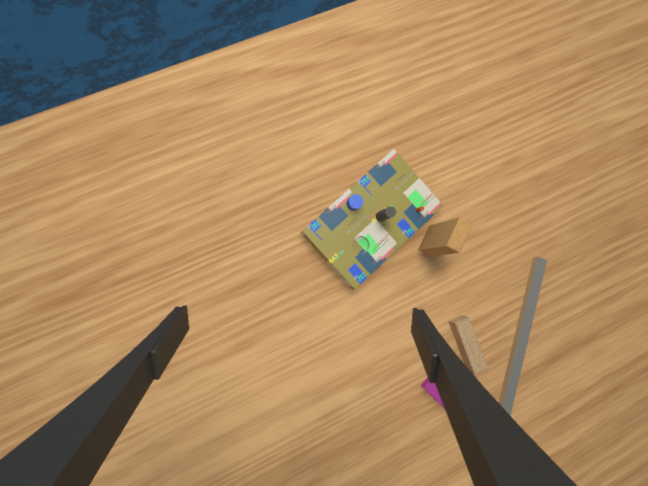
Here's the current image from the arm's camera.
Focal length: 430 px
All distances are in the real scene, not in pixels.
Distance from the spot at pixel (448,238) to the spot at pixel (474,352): 0.127 m
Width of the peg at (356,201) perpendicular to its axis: 0.014 m
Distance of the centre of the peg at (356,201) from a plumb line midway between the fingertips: 0.111 m
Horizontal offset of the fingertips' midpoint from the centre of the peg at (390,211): 0.123 m
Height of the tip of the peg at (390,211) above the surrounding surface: 0.033 m
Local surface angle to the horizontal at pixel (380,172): 0 deg
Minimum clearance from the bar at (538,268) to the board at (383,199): 0.119 m
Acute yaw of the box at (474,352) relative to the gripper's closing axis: 68 deg
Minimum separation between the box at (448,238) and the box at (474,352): 0.069 m
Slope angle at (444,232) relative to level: 90 deg
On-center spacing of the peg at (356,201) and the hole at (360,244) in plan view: 0.040 m
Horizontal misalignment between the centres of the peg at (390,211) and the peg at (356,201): 0.029 m
